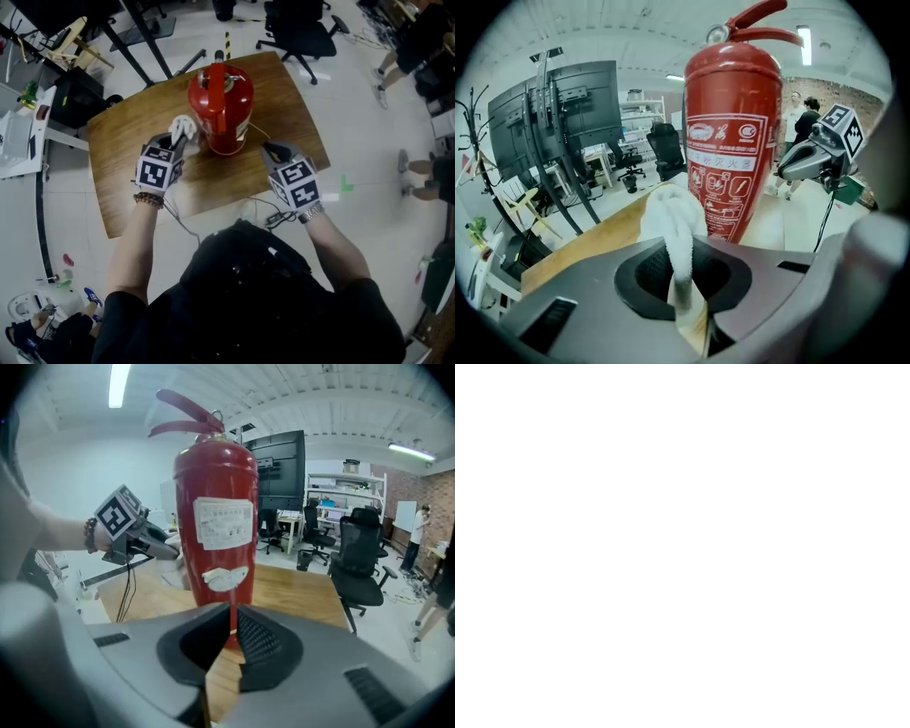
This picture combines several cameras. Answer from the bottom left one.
The distance between the camera and the spot at pixel 192,597 comes out to 1.3 ft.
Of the spot at pixel 256,445 and the spot at pixel 167,445, the one sitting further away is the spot at pixel 167,445.
The spot at pixel 161,522 lies at roughly 4.2 ft from the camera.
